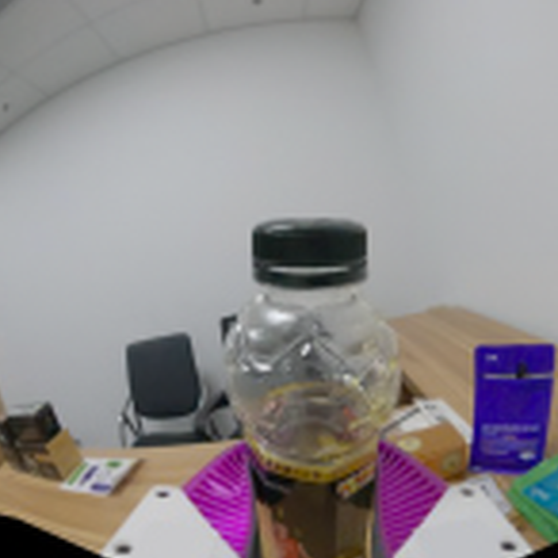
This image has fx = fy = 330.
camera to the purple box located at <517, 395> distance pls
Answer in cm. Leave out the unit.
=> 34.8
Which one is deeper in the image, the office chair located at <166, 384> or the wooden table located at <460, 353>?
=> office chair
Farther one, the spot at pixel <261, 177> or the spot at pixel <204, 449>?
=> spot at pixel <261, 177>
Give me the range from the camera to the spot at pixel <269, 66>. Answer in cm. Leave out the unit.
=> 166.4
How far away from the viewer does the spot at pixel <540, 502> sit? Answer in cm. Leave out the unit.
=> 22.5
